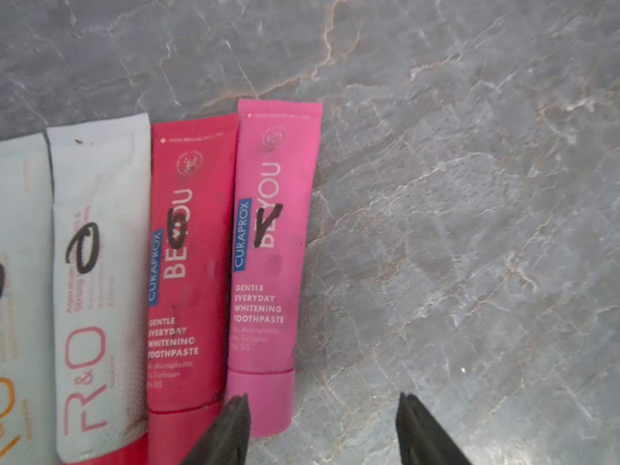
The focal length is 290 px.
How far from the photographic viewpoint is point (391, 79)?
173 mm

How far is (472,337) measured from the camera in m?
0.147

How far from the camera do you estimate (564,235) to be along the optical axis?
0.515ft

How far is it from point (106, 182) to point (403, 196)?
0.494 ft

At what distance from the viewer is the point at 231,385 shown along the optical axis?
12.0 cm

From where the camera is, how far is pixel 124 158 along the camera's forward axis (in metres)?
0.152

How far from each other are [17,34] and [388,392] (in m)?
0.273

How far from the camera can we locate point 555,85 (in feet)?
0.571

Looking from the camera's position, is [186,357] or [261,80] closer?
[186,357]

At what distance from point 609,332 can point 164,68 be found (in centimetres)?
28.2

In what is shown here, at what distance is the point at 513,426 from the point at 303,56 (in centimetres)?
21.9

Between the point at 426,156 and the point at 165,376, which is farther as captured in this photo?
the point at 426,156

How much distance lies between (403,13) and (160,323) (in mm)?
210

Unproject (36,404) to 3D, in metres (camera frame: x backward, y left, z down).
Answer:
(-0.114, 0.105, 0.062)

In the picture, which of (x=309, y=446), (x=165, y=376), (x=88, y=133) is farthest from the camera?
(x=88, y=133)

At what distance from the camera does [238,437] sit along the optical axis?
8.3 centimetres

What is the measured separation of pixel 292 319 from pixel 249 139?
8.7 centimetres

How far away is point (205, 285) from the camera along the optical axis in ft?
0.428

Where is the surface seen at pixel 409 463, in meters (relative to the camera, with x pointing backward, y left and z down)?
(-0.081, -0.029, 0.063)

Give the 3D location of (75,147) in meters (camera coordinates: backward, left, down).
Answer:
(-0.157, 0.120, -0.041)

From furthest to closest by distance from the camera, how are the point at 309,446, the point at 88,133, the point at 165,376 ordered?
the point at 88,133 > the point at 309,446 > the point at 165,376

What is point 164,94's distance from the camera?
0.170 m

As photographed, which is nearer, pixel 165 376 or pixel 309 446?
pixel 165 376
